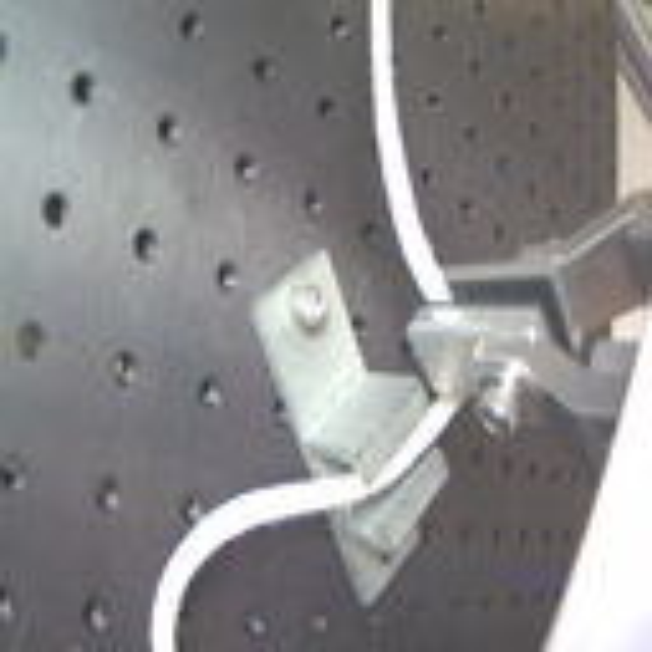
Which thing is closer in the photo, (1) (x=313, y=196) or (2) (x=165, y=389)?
(2) (x=165, y=389)

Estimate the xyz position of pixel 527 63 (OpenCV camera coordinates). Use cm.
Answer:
(10.5, -10.0, 24.8)

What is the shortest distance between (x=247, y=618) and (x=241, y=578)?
1.3 cm

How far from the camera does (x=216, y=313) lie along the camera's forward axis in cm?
14.7

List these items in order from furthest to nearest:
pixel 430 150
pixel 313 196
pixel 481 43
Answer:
pixel 481 43 > pixel 430 150 > pixel 313 196

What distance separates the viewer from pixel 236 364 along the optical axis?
150mm

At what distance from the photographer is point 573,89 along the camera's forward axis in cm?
28.1

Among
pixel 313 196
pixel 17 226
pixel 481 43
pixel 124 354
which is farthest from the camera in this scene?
pixel 481 43

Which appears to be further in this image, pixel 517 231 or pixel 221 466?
pixel 517 231

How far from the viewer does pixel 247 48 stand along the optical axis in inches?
5.97

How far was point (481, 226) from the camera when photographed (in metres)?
0.220

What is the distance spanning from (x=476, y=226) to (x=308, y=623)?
0.136 metres

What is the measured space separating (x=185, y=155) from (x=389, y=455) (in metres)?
0.085

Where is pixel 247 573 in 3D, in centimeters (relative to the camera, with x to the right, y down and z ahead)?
(-2.2, 5.6, 15.2)

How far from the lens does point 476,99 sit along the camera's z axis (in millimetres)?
220

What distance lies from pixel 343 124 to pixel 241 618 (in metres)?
0.123

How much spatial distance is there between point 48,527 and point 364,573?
10.5 centimetres

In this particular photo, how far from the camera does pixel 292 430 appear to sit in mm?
162

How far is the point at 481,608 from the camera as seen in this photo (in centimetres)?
22.4

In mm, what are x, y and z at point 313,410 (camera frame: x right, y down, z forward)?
(-2, 20, 163)

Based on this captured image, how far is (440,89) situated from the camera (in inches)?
8.07

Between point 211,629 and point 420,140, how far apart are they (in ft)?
0.485

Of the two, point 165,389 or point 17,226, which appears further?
point 165,389
